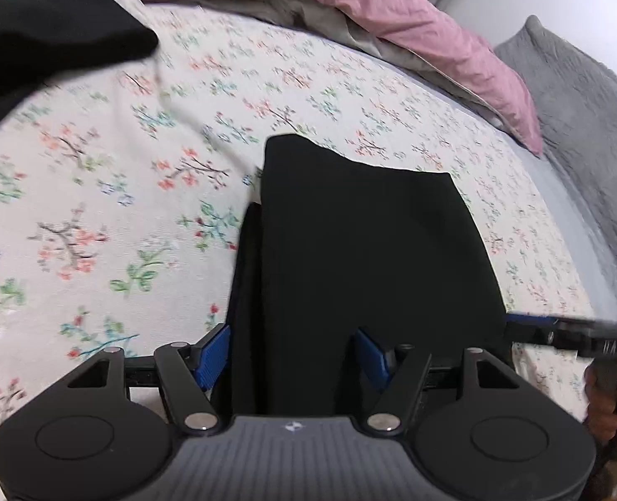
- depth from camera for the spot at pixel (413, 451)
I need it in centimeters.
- Roughly 4.9 cm.
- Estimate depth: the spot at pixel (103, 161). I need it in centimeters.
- Around 16.8 cm.
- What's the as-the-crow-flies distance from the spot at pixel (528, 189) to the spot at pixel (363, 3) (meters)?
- Roughly 0.529 m.
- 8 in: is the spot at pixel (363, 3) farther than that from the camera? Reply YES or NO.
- YES
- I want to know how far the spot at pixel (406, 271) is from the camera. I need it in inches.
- Depth: 8.4 in.
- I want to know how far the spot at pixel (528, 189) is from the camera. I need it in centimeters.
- Estimated at 56.3 cm.
